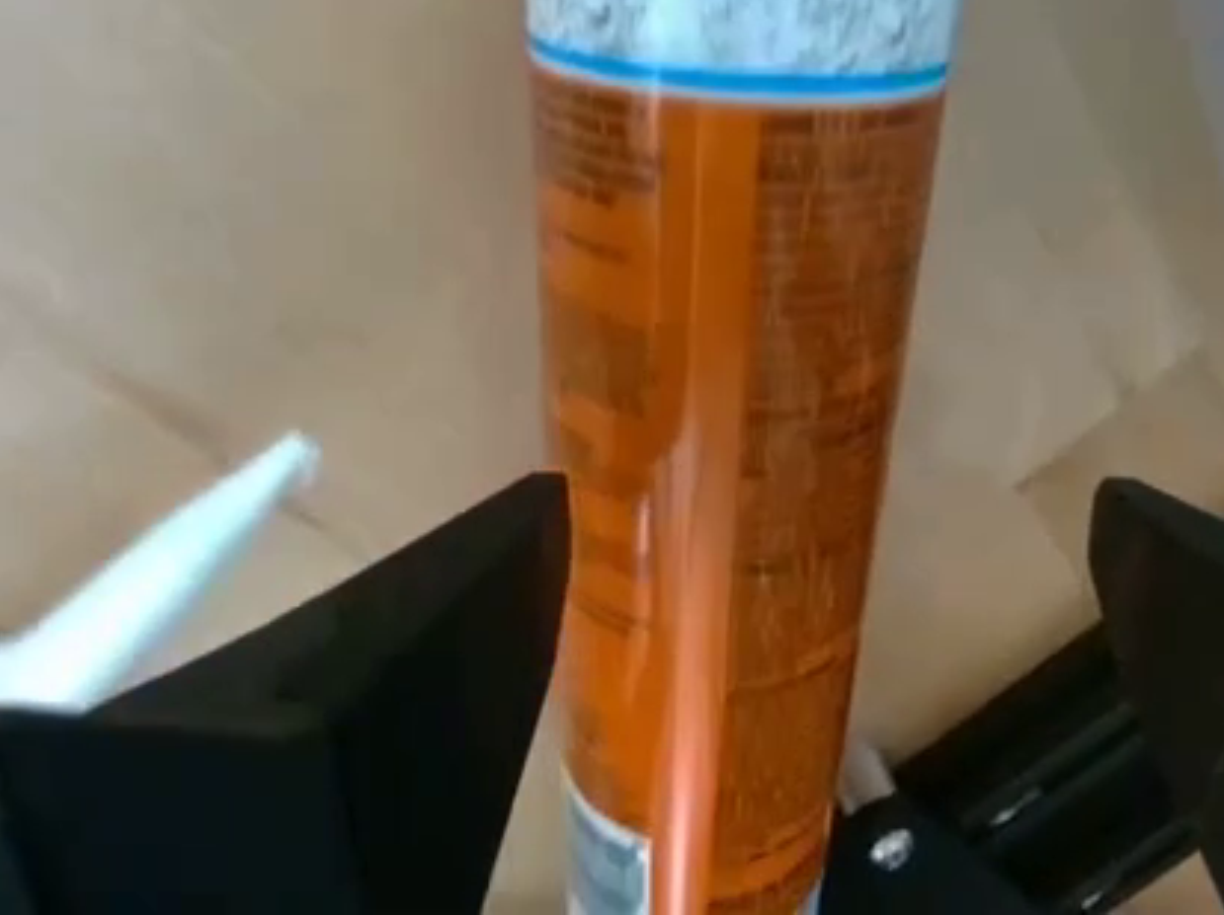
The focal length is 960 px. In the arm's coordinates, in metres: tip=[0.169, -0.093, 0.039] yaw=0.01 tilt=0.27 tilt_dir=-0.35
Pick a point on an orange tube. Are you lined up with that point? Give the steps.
Orange tube: at (724, 413)
Spot straight below the gripper: (816, 501)
Gap right in the image: about -0.012 m
Gap up in the image: about 0.014 m
Image right, in the arm's axes = (cos(yaw), sin(yaw)) = (cos(0.01), sin(0.01)) = (1.000, 0.010)
Image up, in the arm's axes = (-sin(yaw), cos(yaw)) = (-0.010, 1.000)
Move = gap right * image right + gap up * image up = -0.012 * (1.000, 0.010) + 0.014 * (-0.010, 1.000) = (-0.012, 0.014) m
New position = tip + move = (0.169, -0.093) + (-0.012, 0.014) = (0.157, -0.079) m
Length of the move = sqrt((-0.012)^2 + 0.014^2) = 0.018 m
Lined up (within 0.02 m)? 0.018 < 0.02, so yes
